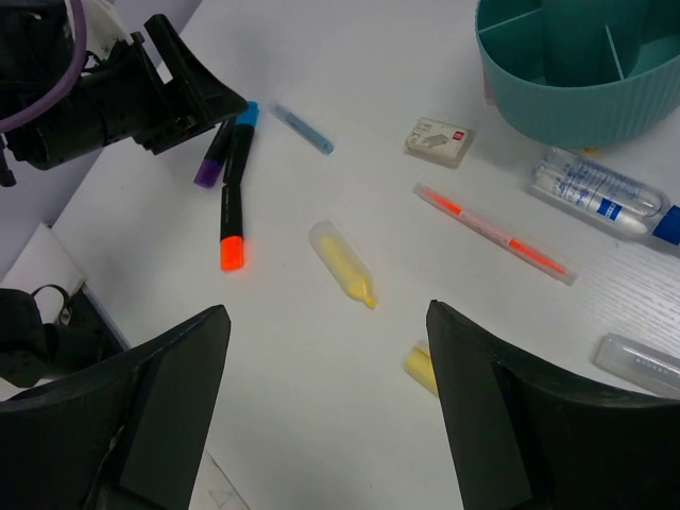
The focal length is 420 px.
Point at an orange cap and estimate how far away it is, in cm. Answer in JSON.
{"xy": [232, 259], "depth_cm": 44.6}
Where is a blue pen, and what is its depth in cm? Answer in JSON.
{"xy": [291, 119], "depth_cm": 48.0}
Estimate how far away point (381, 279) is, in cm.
37.5
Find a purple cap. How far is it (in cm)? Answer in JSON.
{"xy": [210, 169], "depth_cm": 50.4}
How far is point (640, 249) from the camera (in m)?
0.29
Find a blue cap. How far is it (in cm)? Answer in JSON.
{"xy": [664, 228], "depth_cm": 27.2}
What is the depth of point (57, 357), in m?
0.45
